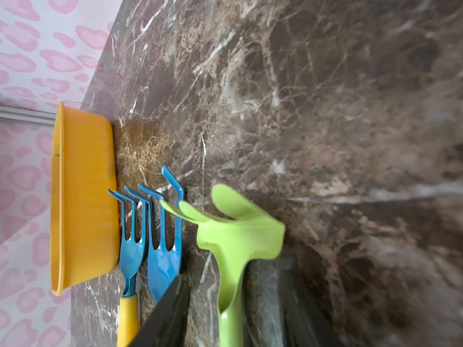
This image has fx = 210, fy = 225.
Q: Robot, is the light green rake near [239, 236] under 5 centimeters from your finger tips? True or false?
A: True.
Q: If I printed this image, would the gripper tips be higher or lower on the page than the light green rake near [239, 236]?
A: Lower.
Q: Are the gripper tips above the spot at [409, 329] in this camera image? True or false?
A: True.
